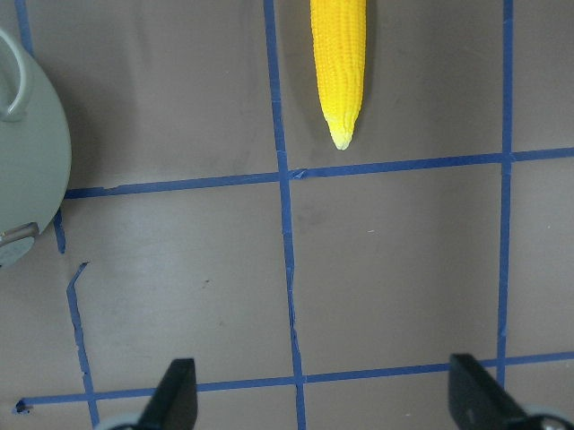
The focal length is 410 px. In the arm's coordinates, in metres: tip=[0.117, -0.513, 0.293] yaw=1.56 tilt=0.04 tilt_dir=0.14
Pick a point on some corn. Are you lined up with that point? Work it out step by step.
Corn: pixel (338, 63)
Where the gripper would land: (299, 233)
Error right in the image ≈ 0.036 m
Error up in the image ≈ 0.165 m
Image right, in the arm's axes = (cos(yaw), sin(yaw)) = (cos(1.56), sin(1.56)) = (0.011, 1.000)
Image up, in the arm's axes = (-sin(yaw), cos(yaw)) = (-1.000, 0.011)
Move = error right × image right + error up × image up = 0.036 × (0.011, 1.000) + 0.165 × (-1.000, 0.011) = (-0.165, 0.038) m
New position = tip + move = (0.117, -0.513) + (-0.165, 0.038) = (-0.048, -0.475) m
Length of the move = √((-0.165)² + 0.038²) = 0.169 m
Lined up (within 0.02 m)? 0.169 ≥ 0.02, so no
